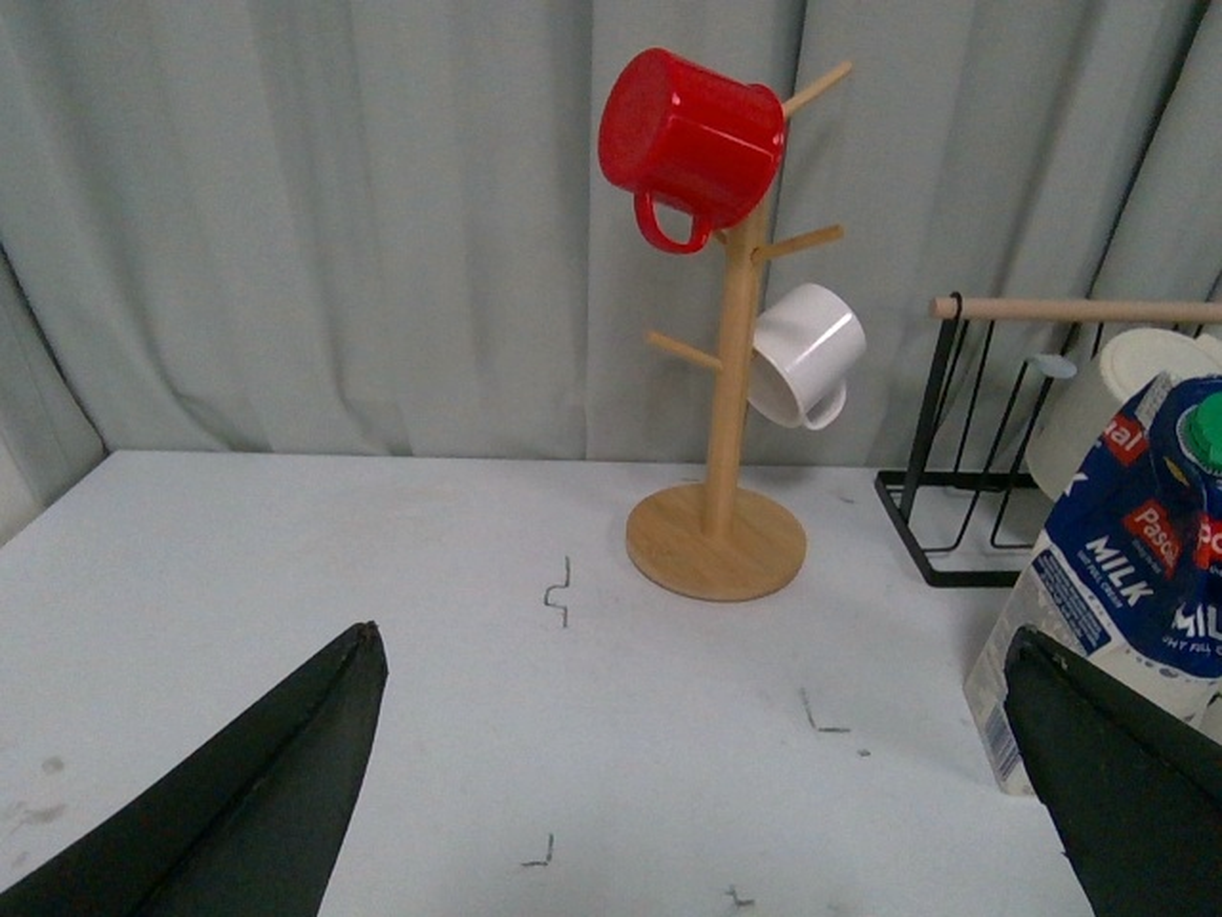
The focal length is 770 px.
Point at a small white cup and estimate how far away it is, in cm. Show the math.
Pixel: (808, 339)
Edge pixels: (778, 422), (827, 289)
Apparent size = sqrt((827 - 778)^2 + (422 - 289)^2) = 142 px
Real size: about 8.9 cm
Distance = focal length * real size / apparent size = 770 * 8.9 / 142 = 48.3 cm
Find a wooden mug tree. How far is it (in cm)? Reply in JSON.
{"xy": [711, 539], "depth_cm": 52.2}
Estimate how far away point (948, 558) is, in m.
0.53
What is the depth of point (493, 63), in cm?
45.1
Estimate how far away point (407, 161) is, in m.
0.48
